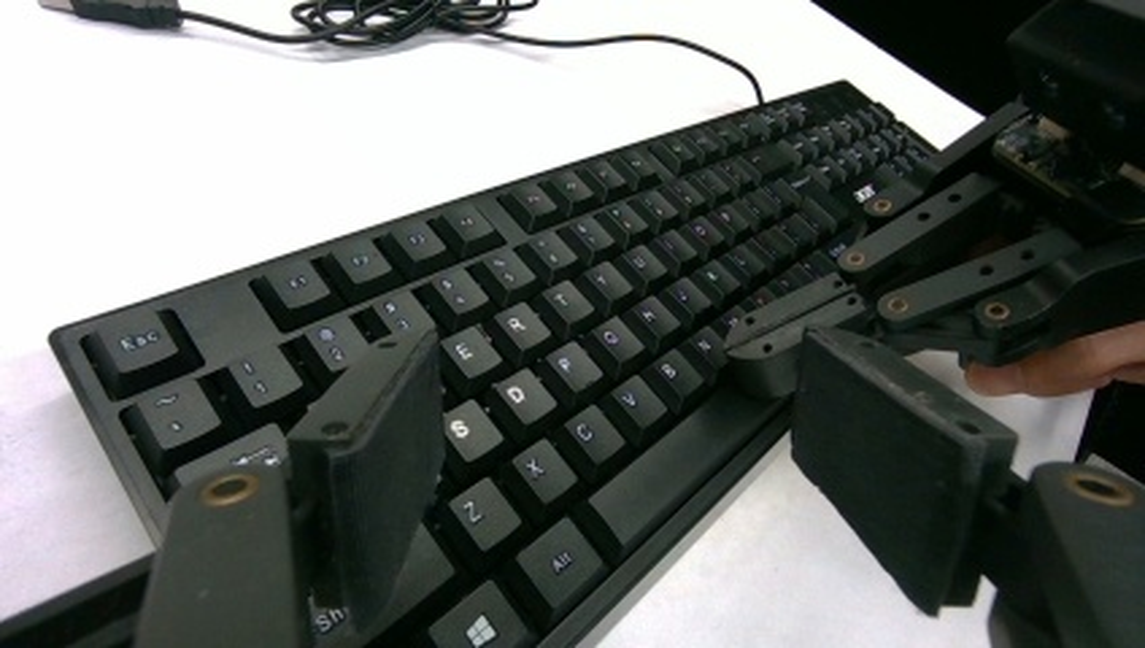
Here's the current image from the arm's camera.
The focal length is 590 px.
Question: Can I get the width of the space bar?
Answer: I'd estimate 16 mm.

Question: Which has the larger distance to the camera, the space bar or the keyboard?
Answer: It's the keyboard.

